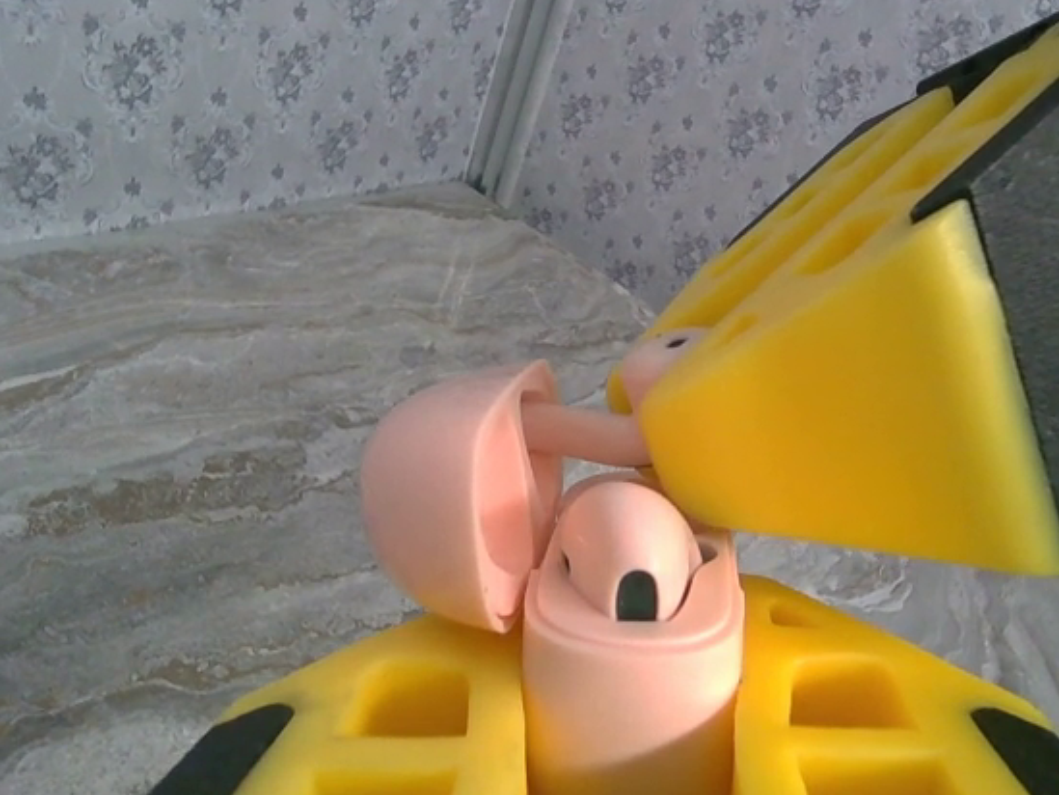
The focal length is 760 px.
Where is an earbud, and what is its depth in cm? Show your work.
Pixel: (627, 547)
Opposite edges: (575, 498), (680, 603)
Apparent span = √((680 - 575)² + (603 - 498)²) = 148 px
Physical span ≈ 1.2 cm
Distance from the camera = focal length · physical span / apparent span = 760 · 1.2 / 148 = 6.2 cm
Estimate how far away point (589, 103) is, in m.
0.752
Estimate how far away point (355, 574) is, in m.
0.354
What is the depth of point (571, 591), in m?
0.060
